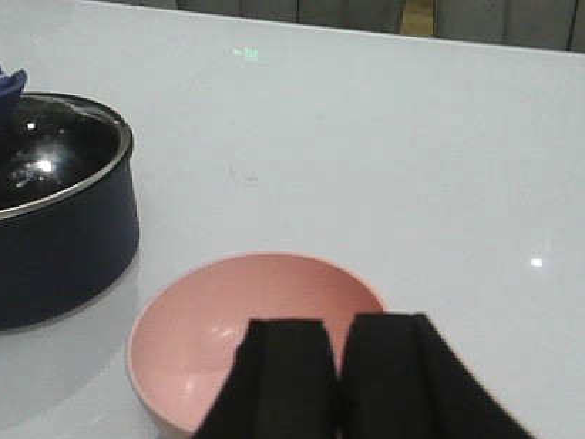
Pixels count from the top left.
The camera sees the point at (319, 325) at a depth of 11.2 centimeters.
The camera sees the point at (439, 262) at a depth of 50.0 centimeters.
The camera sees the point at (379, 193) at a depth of 57.8 centimeters.
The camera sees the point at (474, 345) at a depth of 43.2 centimeters.
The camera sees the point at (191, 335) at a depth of 39.7 centimeters.
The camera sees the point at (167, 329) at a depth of 38.5 centimeters.
